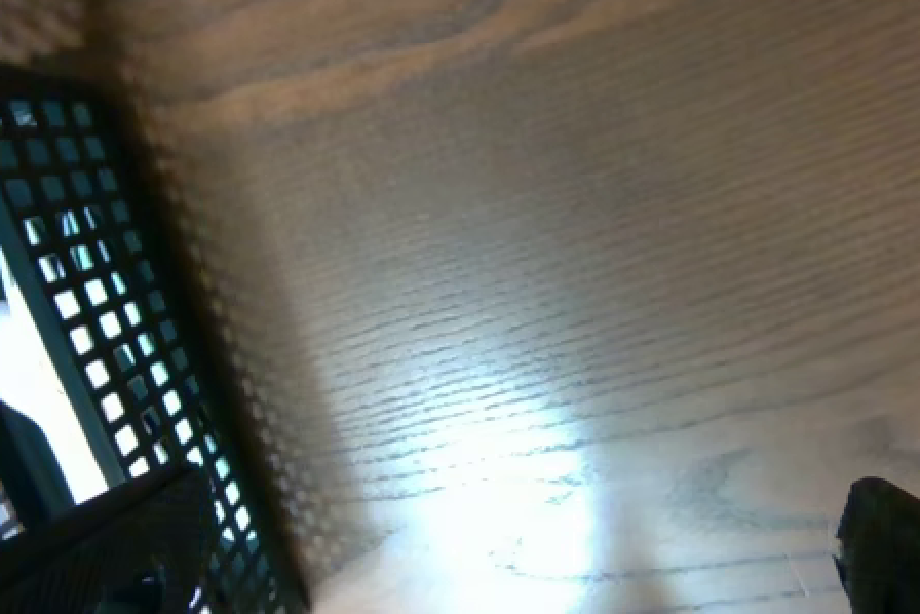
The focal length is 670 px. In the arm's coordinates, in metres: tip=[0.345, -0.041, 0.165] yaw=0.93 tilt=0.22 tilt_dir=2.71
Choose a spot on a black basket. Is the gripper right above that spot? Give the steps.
Black basket: pixel (5, 175)
Where the gripper would land: (544, 269)
Gap right in the picture ≈ -0.157 m
Gap up in the picture ≈ 0.041 m
Picture right, in the arm's axes = (cos(yaw), sin(yaw)) = (cos(0.93), sin(0.93)) = (0.598, 0.802)
Picture up, in the arm's axes = (-sin(yaw), cos(yaw)) = (-0.802, 0.598)
Move = gap right × picture right + gap up × picture up = -0.157 × (0.598, 0.802) + 0.041 × (-0.802, 0.598) = (-0.127, -0.101) m
New position = tip + move = (0.345, -0.041) + (-0.127, -0.101) = (0.218, -0.142) m
Distance to move = √((-0.127)² + (-0.101)²) = 0.162 m
Lined up (within 0.02 m)? 0.162 ≥ 0.02, so no
